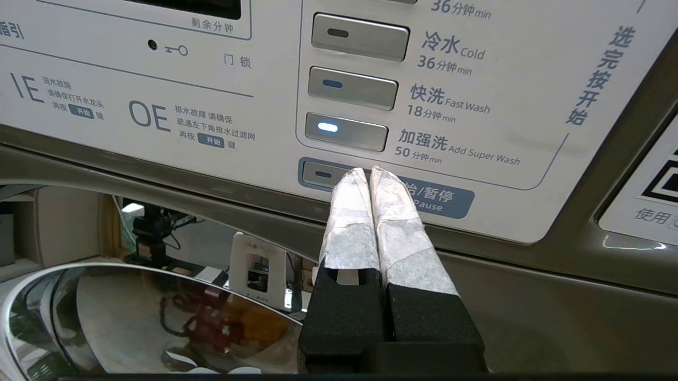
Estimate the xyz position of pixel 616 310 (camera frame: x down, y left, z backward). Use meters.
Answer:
(0.049, -0.113, -0.141)

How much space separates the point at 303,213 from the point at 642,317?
14.6 cm

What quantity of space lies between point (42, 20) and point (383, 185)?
0.133 metres

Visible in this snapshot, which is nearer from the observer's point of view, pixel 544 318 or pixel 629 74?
pixel 629 74

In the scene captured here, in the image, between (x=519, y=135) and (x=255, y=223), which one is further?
(x=255, y=223)

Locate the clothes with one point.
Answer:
(232,323)

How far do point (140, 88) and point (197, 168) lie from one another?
37 mm

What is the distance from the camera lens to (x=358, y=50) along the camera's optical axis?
0.349 feet

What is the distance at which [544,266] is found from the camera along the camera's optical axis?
5.37 inches

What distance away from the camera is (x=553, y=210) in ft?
0.401

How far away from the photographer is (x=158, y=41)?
0.117m

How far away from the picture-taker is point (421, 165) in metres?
0.125

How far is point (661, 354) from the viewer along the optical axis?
0.147 meters

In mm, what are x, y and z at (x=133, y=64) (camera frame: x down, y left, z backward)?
(-46, 75, -124)

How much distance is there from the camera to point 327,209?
0.475 feet

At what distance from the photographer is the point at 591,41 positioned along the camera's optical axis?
9.4 centimetres
